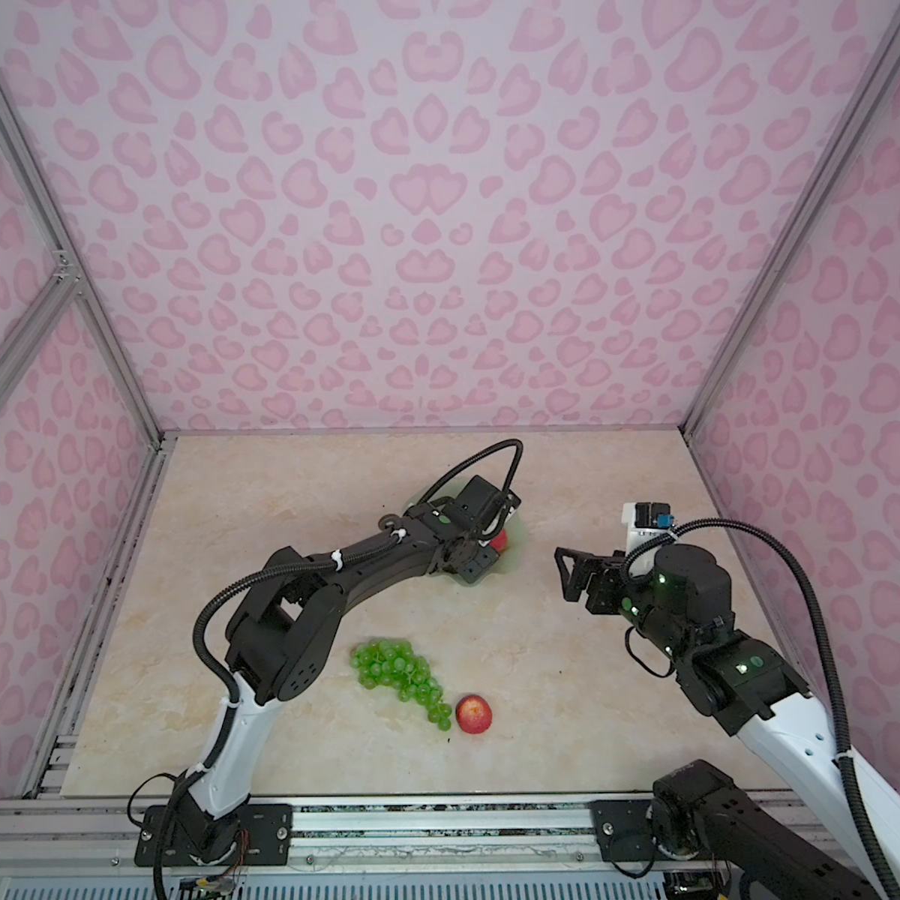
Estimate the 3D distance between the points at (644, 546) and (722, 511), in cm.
64.1
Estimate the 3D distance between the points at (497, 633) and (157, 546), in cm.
64.4
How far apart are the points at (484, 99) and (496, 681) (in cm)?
86.4
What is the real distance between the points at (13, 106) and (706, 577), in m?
1.065
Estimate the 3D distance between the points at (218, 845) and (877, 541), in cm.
97.6
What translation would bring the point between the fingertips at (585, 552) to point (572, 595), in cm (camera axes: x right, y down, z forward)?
-4.2, 4.3, -7.5
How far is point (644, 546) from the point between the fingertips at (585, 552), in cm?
14.2
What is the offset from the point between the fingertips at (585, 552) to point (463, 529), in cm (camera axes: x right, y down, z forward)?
-17.6, -3.7, -6.5
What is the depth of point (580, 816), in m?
0.771
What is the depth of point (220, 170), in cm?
86.5
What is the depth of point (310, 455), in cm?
119.3
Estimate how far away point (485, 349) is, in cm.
111.3
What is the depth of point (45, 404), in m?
0.920
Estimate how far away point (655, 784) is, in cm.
69.5
